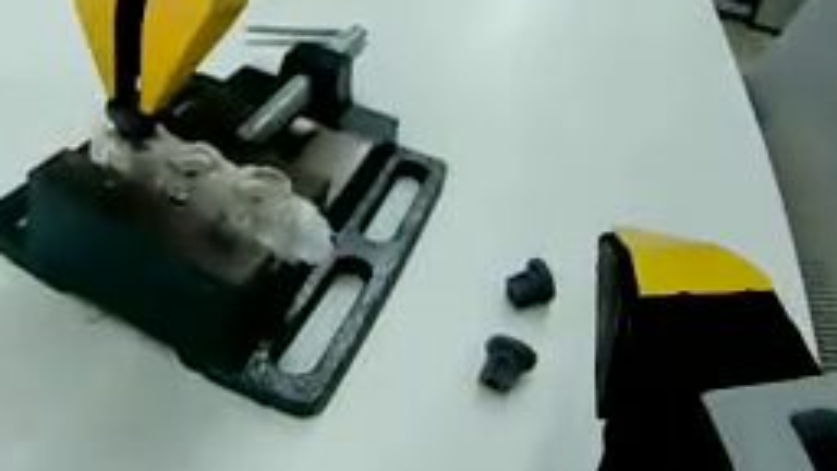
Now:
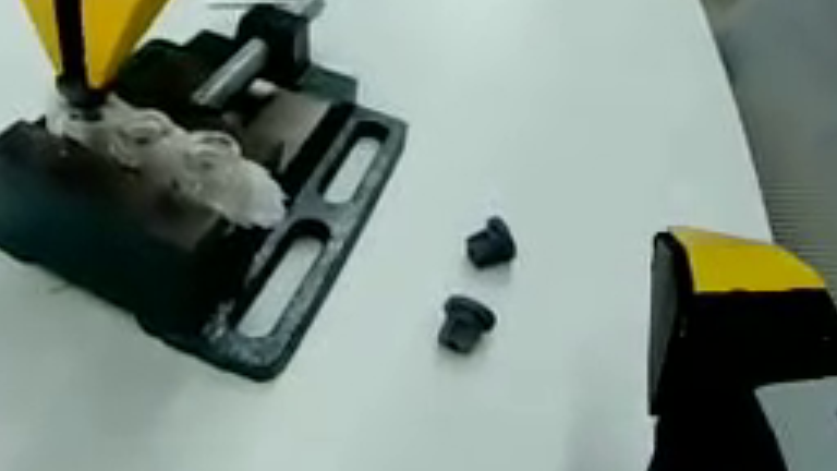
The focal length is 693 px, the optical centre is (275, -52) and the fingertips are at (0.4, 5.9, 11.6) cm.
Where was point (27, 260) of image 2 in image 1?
[65, 289]
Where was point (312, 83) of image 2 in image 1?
[354, 122]
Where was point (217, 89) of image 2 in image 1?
[262, 125]
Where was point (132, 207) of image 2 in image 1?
[179, 239]
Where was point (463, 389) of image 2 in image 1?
[502, 427]
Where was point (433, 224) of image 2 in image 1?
[470, 264]
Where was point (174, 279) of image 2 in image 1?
[219, 314]
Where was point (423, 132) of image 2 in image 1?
[460, 174]
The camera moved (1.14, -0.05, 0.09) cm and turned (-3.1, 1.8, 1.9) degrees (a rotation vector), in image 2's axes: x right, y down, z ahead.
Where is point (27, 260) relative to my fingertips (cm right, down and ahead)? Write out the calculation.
Same point in image 1: (65, 289)
Lens distortion: too large to triangulate
Depth by eye ≈ 21.4 cm
Right of the camera ≈ -8.7 cm
Down from the camera ≈ 10.9 cm
Offset = (right, down, depth) - fingertips = (-8.7, 10.9, 21.4) - (0.4, 5.9, 11.6) = (-9.1, 5.0, 9.8) cm
If I closed now, would that point be between the fingertips? no
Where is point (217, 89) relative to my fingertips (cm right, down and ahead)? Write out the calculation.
Same point in image 1: (262, 125)
Lens distortion: small
With the camera's turn undone = (262, 125) rotated by (3.1, -1.8, -1.9) degrees = (246, 86)
Parallax in x = 246 - 217 = 29 px
Pixels from centre = 246 - 275 = -29 px
Depth = (focal length * move right - pixels from centre * move ahead) / parallax = (693 * 1.14 - (-29) * 0.09) / 29 = (790.02 - (-2.61)) / 29 = 792.63 / 29 = 27.3 cm
Right of the camera = (x - centre x) * depth / focal length = (217 - 275) * 27.3 / 693 = -2.3 cm
Down from the camera = (y - centre y) * depth / focal length = (89 - (-52)) * 27.3 / 693 = 5.6 cm
Offset = (right, down, depth) - fingertips = (-2.3, 5.6, 27.3) - (0.4, 5.9, 11.6) = (-2.7, -0.3, 15.7) cm
If I closed now, would that point be between the fingertips? no
